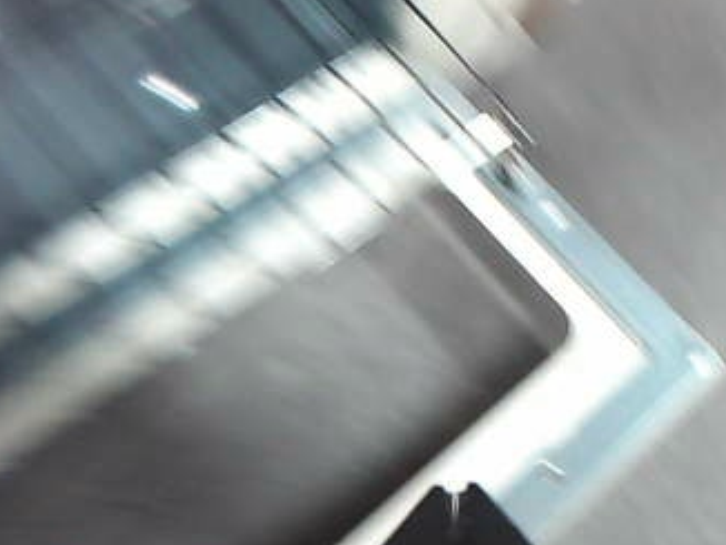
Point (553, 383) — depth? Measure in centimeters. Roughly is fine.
approx. 36 cm
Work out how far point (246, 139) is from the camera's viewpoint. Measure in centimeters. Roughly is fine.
approx. 42 cm
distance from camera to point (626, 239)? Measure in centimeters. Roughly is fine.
approx. 44 cm
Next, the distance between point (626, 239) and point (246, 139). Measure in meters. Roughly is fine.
approx. 0.17 m
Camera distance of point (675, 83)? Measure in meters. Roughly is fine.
approx. 0.49 m
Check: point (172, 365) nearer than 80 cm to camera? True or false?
true
